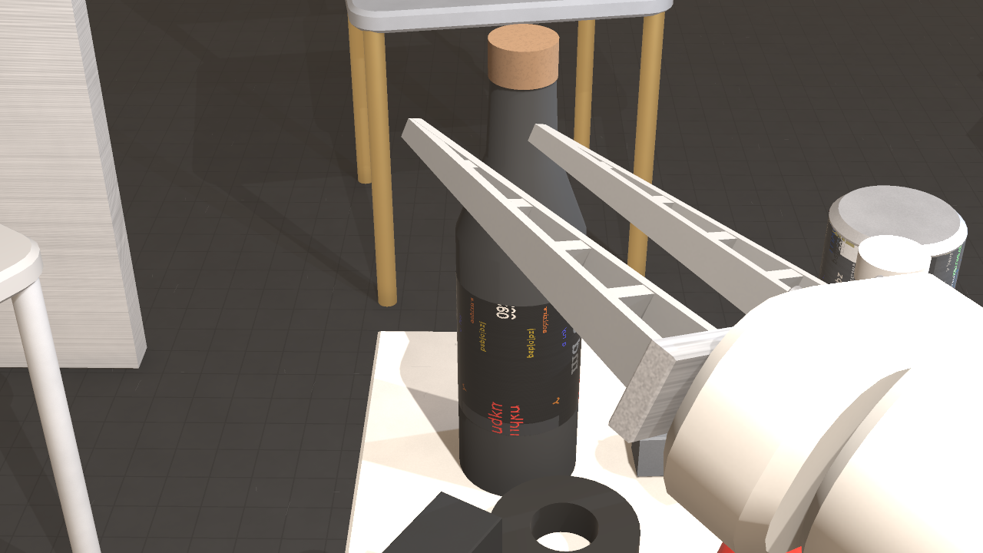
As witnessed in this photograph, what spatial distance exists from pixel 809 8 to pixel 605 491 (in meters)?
2.495

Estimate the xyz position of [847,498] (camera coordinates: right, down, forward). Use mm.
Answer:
(60, 37, 220)

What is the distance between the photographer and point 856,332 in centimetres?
22.0

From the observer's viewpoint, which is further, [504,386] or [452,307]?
[452,307]

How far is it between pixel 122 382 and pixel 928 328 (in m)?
1.660

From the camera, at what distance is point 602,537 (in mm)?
599

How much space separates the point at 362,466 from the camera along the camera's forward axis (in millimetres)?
669

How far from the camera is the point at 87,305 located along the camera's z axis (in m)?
1.748

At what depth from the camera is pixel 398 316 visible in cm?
191.7

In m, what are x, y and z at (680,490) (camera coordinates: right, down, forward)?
(0.033, 0.038, 0.231)

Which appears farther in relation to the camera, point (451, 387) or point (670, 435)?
point (451, 387)

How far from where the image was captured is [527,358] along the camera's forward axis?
23.71 inches

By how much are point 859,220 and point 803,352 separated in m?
0.440

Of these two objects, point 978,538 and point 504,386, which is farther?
point 504,386

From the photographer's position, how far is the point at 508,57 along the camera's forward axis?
53.9 centimetres

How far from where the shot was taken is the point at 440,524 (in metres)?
0.564

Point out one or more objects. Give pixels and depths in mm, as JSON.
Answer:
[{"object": "bottle", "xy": [501, 304], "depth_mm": 588}]

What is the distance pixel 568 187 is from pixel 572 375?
0.318ft
